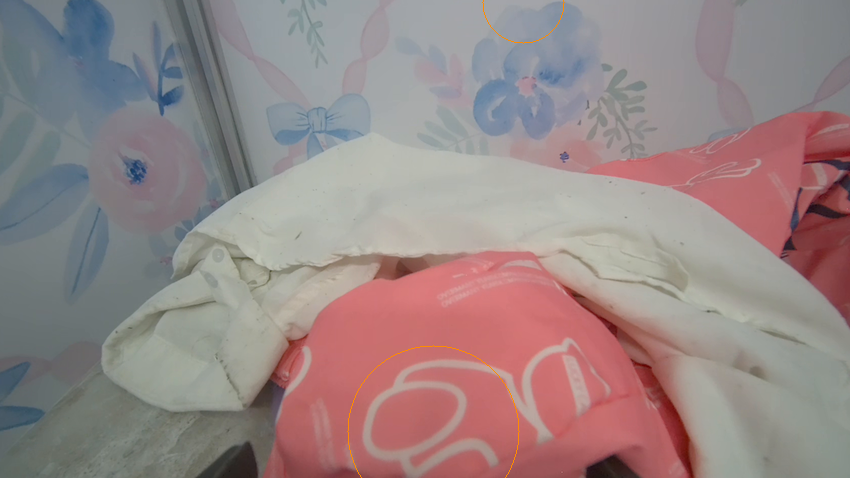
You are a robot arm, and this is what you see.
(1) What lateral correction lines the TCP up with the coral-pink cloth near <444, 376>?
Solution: 0.8 centimetres right
